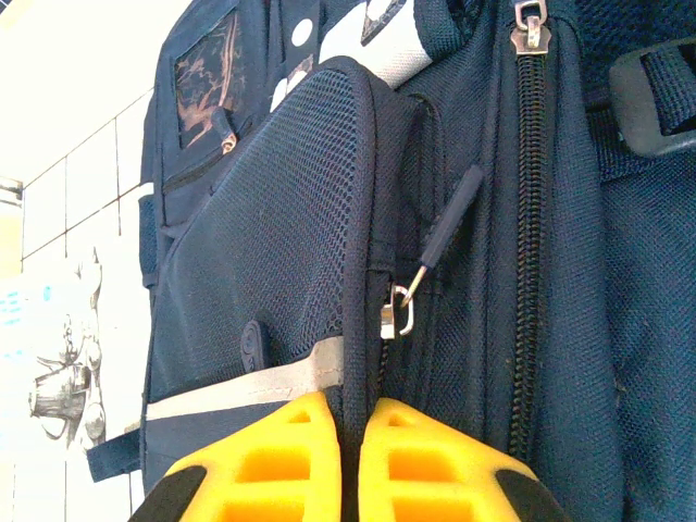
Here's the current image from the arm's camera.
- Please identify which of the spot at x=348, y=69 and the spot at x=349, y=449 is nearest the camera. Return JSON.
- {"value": "spot at x=349, y=449"}
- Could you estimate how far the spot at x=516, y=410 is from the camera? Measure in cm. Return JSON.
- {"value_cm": 9.3}
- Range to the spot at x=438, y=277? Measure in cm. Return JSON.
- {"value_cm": 10.8}
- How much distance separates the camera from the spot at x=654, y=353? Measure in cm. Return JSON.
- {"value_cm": 10.2}
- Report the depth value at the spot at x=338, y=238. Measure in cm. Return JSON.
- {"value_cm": 9.5}
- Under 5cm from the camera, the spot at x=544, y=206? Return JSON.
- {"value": false}
